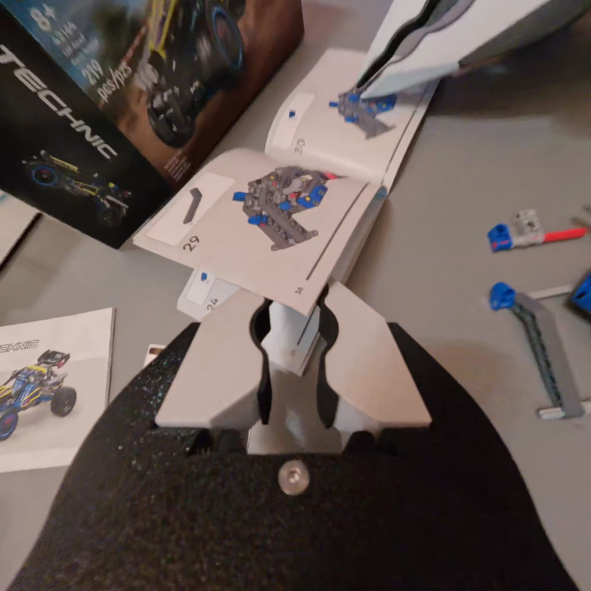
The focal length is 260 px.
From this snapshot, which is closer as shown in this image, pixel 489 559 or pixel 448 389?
pixel 489 559

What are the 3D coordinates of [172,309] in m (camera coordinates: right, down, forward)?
(-0.091, 0.011, 0.190)

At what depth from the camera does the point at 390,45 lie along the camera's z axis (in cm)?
16.9

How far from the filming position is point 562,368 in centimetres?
12.7

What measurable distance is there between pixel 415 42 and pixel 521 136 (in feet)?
0.397

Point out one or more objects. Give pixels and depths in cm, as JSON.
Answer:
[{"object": "grey beam", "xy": [541, 351], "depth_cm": 13.2}, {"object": "open instruction booklet", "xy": [255, 258], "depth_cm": 12.3}, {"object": "grey table", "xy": [455, 191], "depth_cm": 17.7}, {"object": "red axle", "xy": [564, 235], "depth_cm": 15.0}]

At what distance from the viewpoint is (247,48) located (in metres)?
0.201

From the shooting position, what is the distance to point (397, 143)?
0.603 ft

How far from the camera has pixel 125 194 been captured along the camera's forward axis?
187 mm

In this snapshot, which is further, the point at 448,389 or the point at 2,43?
the point at 2,43

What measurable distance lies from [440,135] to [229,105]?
16.7 centimetres

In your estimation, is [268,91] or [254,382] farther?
[268,91]

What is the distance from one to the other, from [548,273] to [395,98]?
0.534 feet

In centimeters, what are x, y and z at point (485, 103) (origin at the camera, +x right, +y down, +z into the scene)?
(13.9, -14.0, 19.1)

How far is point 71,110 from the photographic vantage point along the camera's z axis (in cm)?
14.1

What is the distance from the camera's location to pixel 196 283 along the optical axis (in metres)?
0.192

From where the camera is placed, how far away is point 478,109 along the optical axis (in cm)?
19.1

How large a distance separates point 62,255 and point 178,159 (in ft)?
0.434
